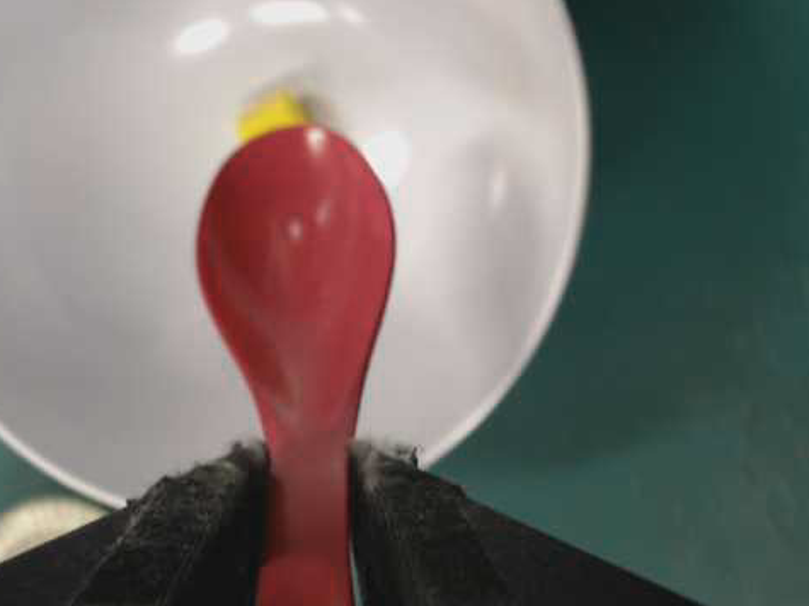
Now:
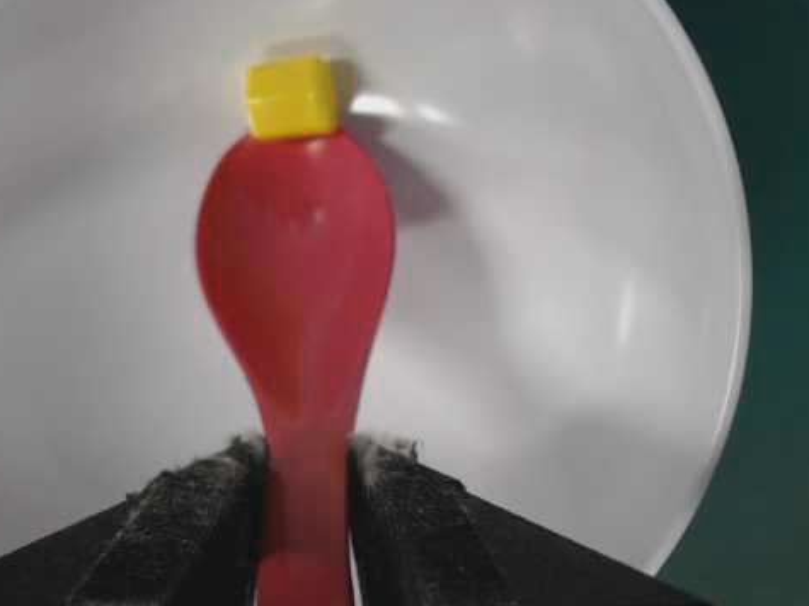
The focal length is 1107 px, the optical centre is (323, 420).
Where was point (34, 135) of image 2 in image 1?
out of view
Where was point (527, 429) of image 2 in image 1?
[451, 196]
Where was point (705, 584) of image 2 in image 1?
[611, 333]
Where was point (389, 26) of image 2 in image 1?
out of view
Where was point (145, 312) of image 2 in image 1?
[133, 102]
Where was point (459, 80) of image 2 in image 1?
out of view
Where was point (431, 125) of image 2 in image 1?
out of view
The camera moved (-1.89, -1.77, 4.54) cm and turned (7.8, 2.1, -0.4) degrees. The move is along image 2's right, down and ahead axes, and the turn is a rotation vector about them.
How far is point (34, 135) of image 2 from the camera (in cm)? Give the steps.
Same point in image 1: out of view, so can't triangulate
Depth by eye ≈ 20.3 cm
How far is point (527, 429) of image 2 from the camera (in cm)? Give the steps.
Same point in image 1: (451, 196)
Lens distortion: small
Without the rotation = (451, 196) rotated by (-7.8, -2.1, 0.4) degrees = (409, 351)
Disparity in x = 409 - 527 = -118 px
Pixels from centre = 409 - 323 = 86 px
Depth = (focal length × move right - pixels from centre × move ahead) / disparity = (1107 × (-1.89) - 86 × 4.54) / (-118) = (-2092.23 - 390.44) / (-118) = -2482.67 / (-118) = 21.0 cm
